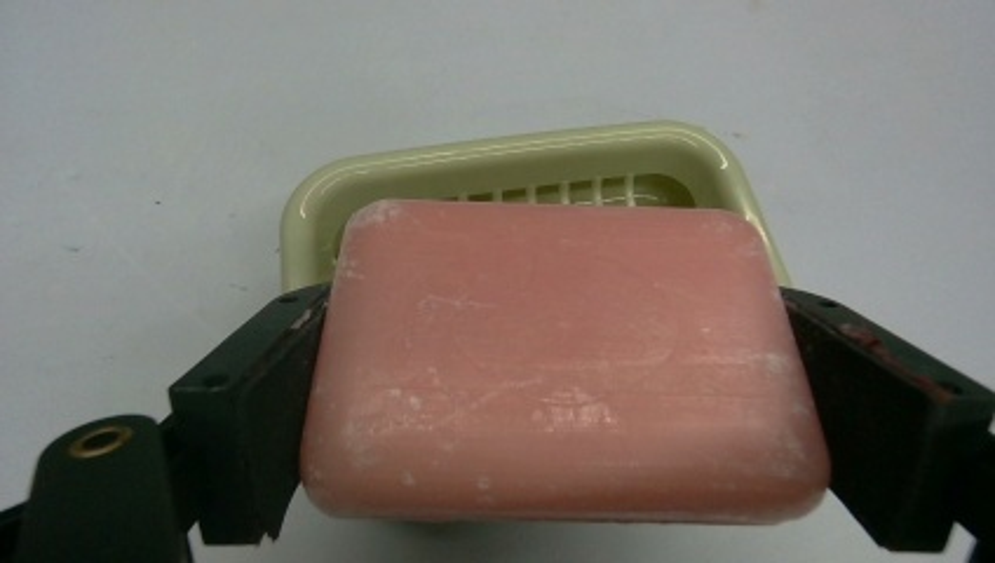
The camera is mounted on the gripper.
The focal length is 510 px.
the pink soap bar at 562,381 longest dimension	0.071 meters
